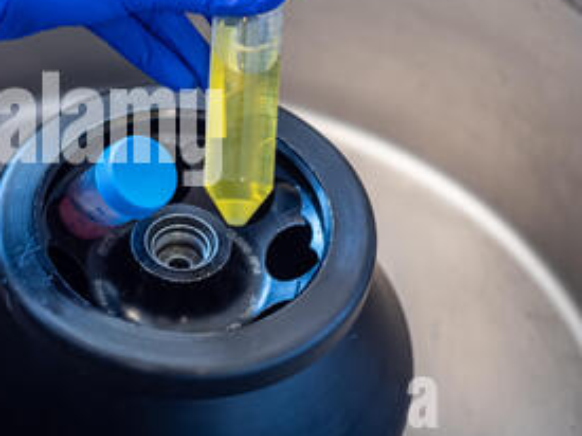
Operator: For this image, determine the depth of the yellow liquid in tube @ <242, 115>. Tell me briefly.
Robot: 64.3 cm, roughly.
Operator: What's the distance to the black plastic housing @ <159, 371> from the camera position? Tell me briefly.
Robot: Roughly 56.6 cm from the viewpoint.
Operator: So which is further, the spot at pixel <451, 310> or the spot at pixel <142, 278>? Tell me briefly.
Robot: The spot at pixel <451, 310>.
